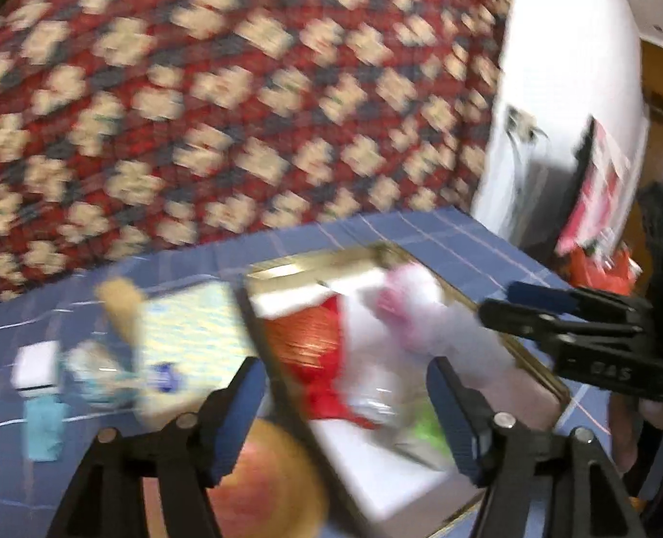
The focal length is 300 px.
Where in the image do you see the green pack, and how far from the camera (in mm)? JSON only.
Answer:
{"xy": [426, 431], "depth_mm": 171}

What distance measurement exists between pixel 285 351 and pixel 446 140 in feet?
1.88

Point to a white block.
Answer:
(34, 368)

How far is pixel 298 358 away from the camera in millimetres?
223

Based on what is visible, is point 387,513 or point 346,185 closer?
point 387,513

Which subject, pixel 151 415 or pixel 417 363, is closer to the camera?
pixel 151 415

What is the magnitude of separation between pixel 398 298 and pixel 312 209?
0.29m

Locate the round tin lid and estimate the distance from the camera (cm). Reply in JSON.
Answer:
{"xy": [256, 501], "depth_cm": 11.6}

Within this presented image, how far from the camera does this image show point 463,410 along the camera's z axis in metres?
0.07

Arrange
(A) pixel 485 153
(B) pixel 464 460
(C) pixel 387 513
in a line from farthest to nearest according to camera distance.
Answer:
(A) pixel 485 153, (C) pixel 387 513, (B) pixel 464 460

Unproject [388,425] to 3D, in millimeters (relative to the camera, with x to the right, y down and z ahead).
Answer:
(41, 116, 194)

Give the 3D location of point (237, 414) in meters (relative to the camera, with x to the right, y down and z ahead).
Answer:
(-0.030, 0.045, 0.081)

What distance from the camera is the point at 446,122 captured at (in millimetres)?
547

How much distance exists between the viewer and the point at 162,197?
14.87 inches

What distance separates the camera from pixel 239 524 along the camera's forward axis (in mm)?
103

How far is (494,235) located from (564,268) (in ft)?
1.86

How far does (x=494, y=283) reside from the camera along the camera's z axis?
0.40 metres

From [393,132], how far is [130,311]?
1.666 ft

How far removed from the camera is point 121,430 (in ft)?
0.58

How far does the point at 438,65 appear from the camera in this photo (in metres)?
0.46
